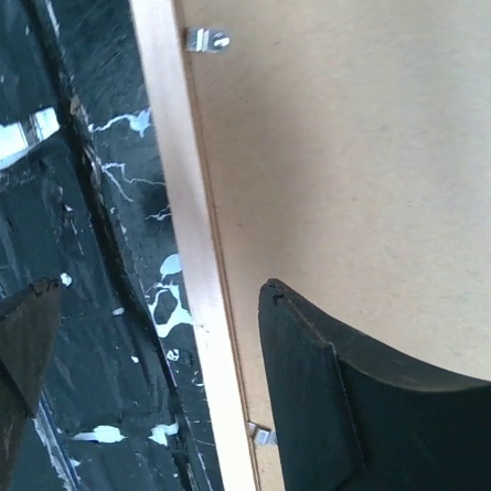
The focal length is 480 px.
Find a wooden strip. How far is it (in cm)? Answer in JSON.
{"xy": [157, 24], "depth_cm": 16.7}
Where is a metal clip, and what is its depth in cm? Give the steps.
Pixel: (206, 41)
Opposite edges: (185, 40), (230, 40)
Size in the image = 230 - 185 = 45 px
Physical size: about 1.6 cm
Depth = focal length * physical size / size in the image = 480 * 1.6 / 45 = 17.1 cm
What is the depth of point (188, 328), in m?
0.223
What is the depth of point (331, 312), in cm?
19.3
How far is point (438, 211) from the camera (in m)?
0.172
